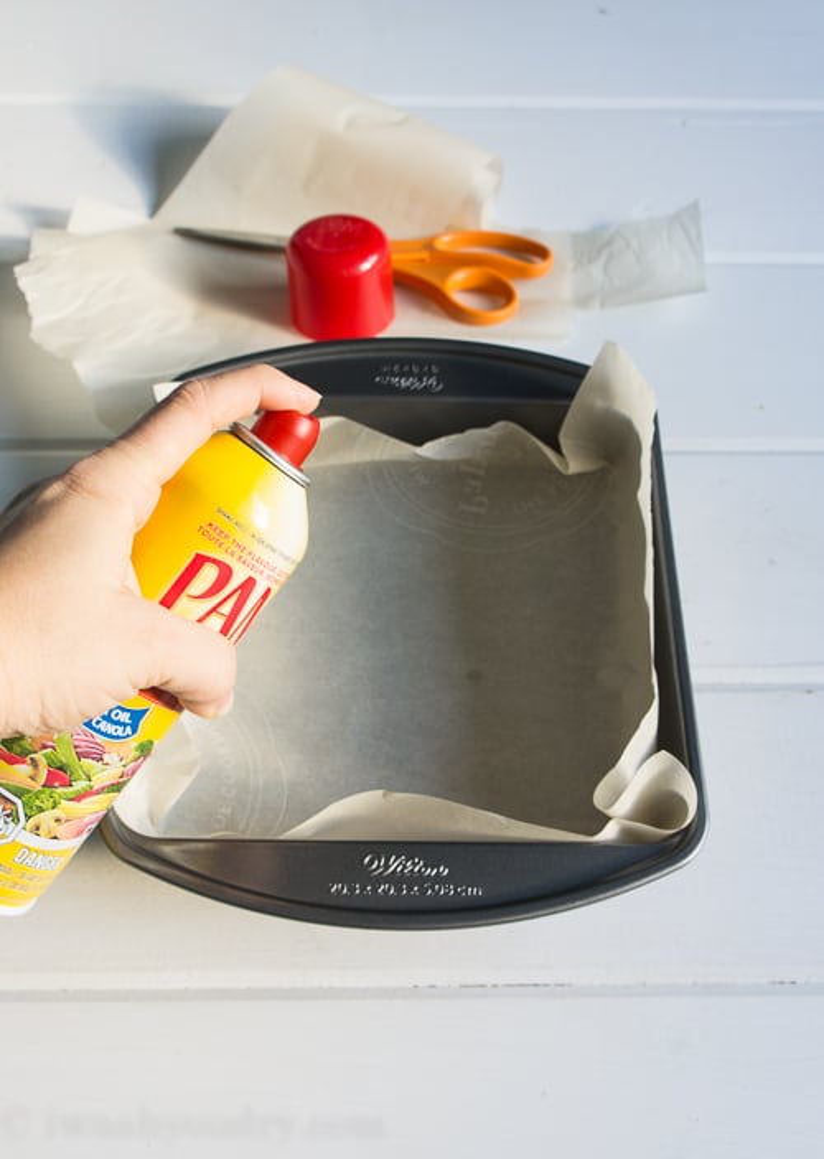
Query: Give me the longest visible dimension of the scissors at pixel (439, 266).
[A] 13.0 cm [B] 19.8 cm
Result: [B]
Query: Say the depth of the scissors at pixel (439, 266).
[A] 106.7 cm [B] 18.3 cm [C] 59.3 cm [D] 32.9 cm
Result: [A]
Query: Tell me the width of the square baking pan at pixel (444, 868) in the real world.
[A] 24.0 cm [B] 33.6 cm
Result: [A]
Query: Width across the red plastic lid at pixel (340, 277), please.
[A] 5.2 cm [B] 9.5 cm [C] 17.4 cm [D] 2.8 cm
Result: [A]
Query: How much distance lies between the parchment paper sheet on table at pixel (279, 187) and the scissors at pixel (439, 266), point to point?
[A] 4.9 cm [B] 2.3 cm [C] 10.5 cm [D] 22.6 cm
Result: [C]
